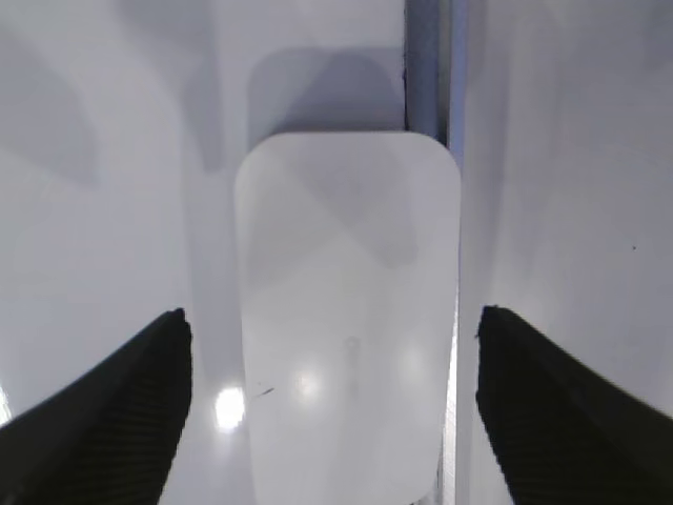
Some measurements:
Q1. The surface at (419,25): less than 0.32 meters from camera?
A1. Yes

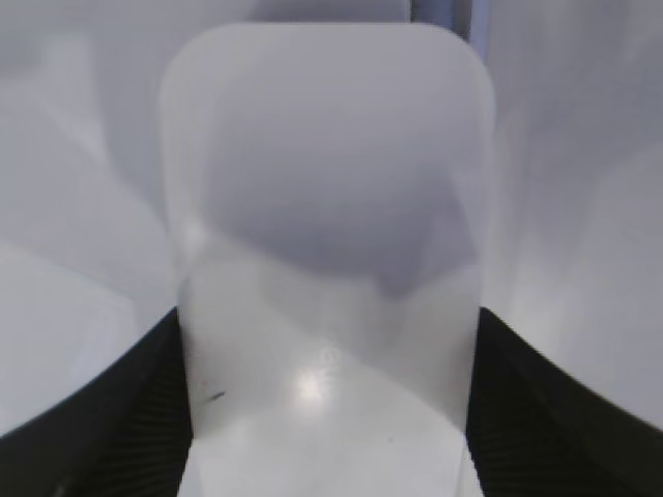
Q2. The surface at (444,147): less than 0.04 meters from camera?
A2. No

